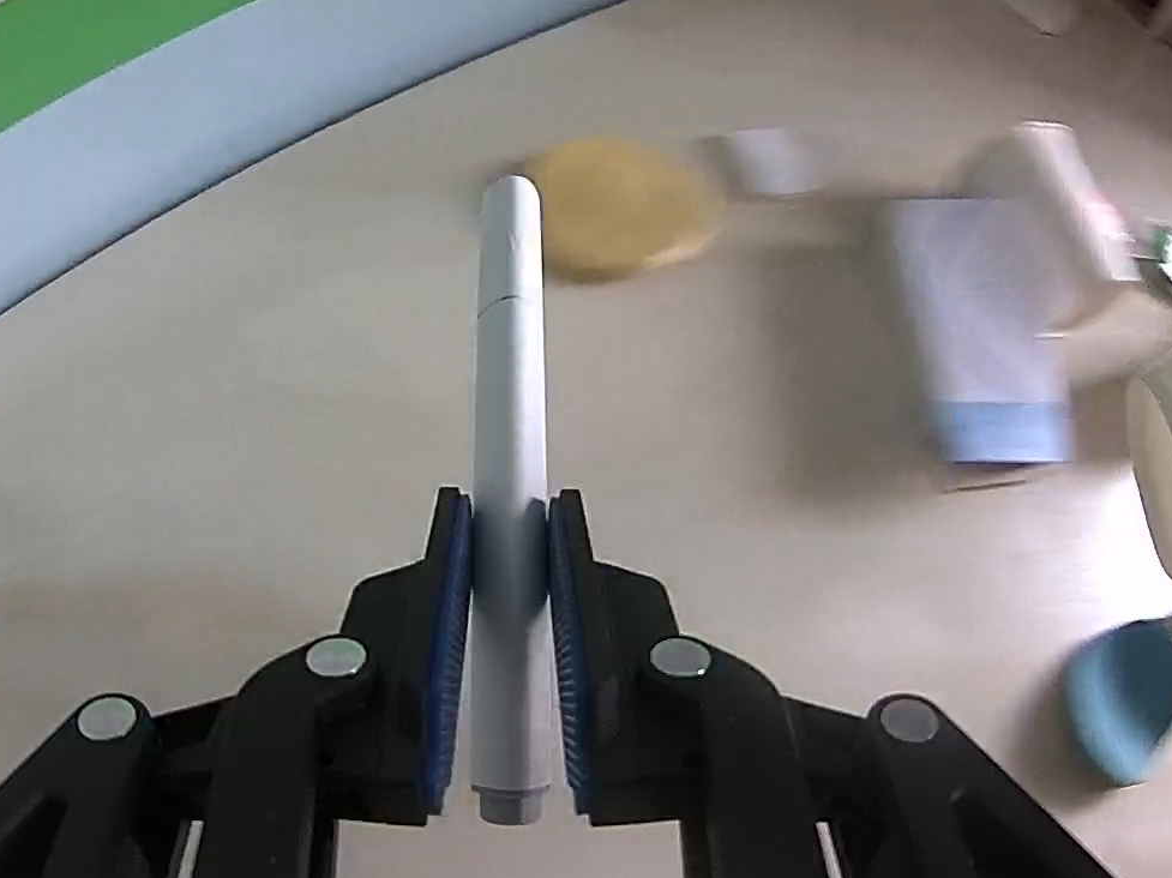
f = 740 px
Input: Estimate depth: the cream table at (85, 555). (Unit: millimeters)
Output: about 242mm
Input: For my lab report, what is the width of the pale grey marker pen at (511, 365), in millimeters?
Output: about 13mm
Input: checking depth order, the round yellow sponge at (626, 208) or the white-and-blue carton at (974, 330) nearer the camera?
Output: the white-and-blue carton
